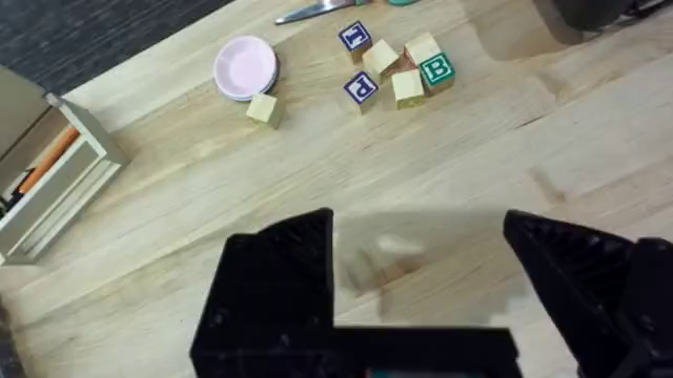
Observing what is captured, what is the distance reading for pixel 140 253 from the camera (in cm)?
47.0

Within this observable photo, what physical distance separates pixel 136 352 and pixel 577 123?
55.4cm

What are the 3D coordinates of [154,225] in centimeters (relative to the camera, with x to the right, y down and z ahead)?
(-22.2, 4.0, 47.4)

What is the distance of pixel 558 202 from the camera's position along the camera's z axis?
0.392m

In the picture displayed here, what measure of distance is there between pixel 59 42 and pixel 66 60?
0.105m

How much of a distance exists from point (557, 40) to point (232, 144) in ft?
1.277

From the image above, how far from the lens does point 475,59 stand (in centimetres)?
43.4

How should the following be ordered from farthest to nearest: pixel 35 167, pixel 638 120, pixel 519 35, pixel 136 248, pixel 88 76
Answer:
pixel 88 76
pixel 35 167
pixel 136 248
pixel 519 35
pixel 638 120

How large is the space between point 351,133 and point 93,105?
0.362 m

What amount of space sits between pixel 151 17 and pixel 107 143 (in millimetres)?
1457

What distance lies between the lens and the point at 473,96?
42.7cm

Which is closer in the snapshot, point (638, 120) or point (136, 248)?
point (638, 120)

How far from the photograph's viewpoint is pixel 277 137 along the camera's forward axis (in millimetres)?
463

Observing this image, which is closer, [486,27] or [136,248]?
[486,27]

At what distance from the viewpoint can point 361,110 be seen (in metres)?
0.437

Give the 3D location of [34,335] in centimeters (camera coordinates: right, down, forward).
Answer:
(-37.3, 17.8, 47.7)

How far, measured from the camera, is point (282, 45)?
484 millimetres

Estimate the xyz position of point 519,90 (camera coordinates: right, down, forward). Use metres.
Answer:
(0.204, -0.112, 0.418)

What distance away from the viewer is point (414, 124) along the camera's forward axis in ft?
1.423

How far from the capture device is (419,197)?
1.373ft

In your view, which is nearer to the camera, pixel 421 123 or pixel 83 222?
pixel 421 123

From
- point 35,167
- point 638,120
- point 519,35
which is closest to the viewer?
point 638,120

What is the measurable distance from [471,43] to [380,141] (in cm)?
15.3
